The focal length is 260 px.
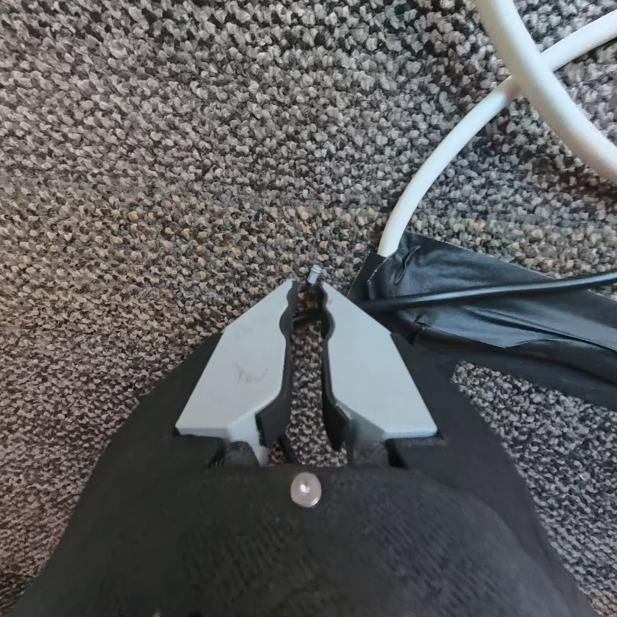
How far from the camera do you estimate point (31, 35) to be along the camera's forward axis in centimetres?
12.7

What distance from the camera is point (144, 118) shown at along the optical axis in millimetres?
135

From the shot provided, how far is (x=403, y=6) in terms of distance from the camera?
115 mm

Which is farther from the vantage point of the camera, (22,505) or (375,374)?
(22,505)

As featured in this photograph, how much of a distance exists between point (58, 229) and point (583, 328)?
309mm

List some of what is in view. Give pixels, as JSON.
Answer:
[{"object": "thin black cable", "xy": [467, 293]}]

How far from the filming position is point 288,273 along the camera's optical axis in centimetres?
15.4

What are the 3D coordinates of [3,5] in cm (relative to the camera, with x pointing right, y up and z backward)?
(-14.7, 14.6, -12.4)

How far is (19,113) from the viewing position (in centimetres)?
13.8

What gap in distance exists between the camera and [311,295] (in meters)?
0.16

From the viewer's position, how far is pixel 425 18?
11.6 cm

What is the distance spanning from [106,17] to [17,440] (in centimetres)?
29.1

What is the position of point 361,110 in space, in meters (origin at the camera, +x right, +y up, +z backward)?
(0.026, 0.097, -0.127)

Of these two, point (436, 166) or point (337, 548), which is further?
point (436, 166)

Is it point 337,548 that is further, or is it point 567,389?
point 567,389

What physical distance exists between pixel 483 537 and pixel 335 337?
2.37 inches

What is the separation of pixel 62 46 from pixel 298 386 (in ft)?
0.72

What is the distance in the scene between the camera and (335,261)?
149mm
